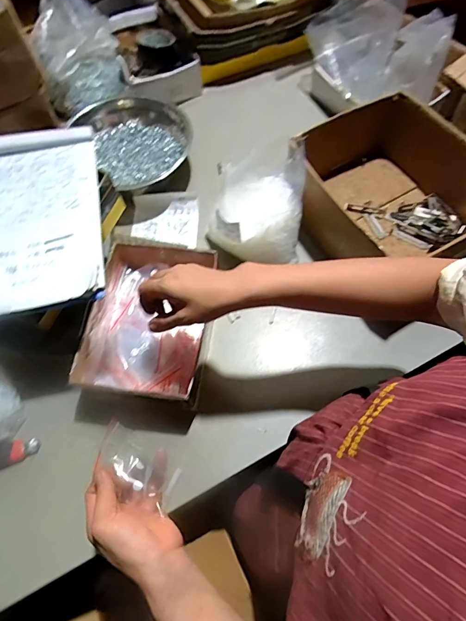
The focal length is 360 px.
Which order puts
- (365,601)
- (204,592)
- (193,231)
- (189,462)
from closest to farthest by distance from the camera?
(365,601), (204,592), (189,462), (193,231)

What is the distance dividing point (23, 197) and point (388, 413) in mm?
558

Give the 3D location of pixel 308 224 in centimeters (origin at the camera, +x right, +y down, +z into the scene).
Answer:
(13.6, -14.5, 65.6)

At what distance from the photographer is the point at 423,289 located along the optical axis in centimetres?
40.0

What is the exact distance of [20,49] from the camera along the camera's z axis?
653mm

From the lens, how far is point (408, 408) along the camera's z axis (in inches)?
10.80

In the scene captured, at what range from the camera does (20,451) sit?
51.5 cm

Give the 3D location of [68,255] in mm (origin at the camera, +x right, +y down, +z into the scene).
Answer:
(-215, -68, 499)

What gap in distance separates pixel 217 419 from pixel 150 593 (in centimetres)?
25.7

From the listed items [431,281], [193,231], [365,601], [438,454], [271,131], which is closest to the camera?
[365,601]

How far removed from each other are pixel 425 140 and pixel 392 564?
708 mm

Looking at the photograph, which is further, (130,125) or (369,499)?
(130,125)

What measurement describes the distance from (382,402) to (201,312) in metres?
0.220

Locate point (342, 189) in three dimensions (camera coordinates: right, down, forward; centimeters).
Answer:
(21.6, -23.0, 73.2)

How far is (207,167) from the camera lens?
0.796 m

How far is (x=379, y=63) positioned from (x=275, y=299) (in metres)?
0.668

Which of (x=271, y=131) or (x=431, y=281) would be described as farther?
(x=271, y=131)

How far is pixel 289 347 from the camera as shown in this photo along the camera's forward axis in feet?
1.945

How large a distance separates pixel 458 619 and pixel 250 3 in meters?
1.065

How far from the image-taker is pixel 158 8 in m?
0.918

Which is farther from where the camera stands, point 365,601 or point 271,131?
point 271,131

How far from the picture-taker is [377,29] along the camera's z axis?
31.69 inches

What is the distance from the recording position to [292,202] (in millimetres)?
623
